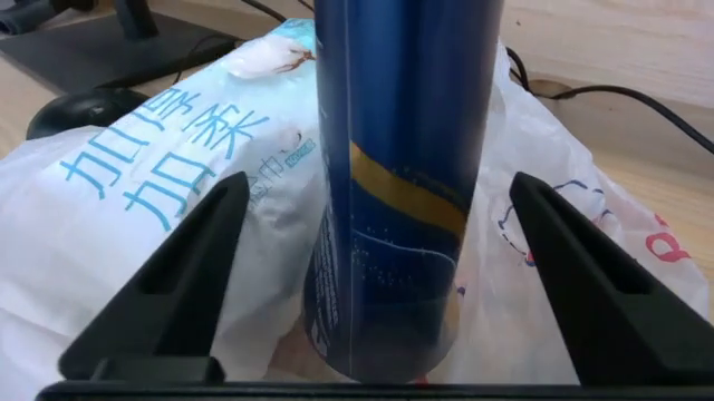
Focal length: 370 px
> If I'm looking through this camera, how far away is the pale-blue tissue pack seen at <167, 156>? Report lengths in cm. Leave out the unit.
12.9
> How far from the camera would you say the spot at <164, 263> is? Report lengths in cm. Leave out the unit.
8.4
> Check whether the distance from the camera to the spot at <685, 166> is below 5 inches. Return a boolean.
False
